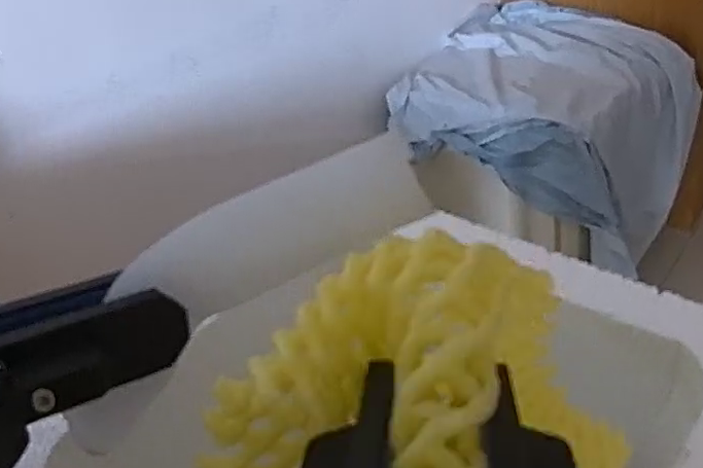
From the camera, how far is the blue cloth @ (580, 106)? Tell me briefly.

Depth: 116.5cm.

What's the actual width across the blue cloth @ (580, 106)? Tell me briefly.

Probably around 63.2cm.

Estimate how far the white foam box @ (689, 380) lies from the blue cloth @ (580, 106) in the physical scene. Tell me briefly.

Looks like 105.8cm.

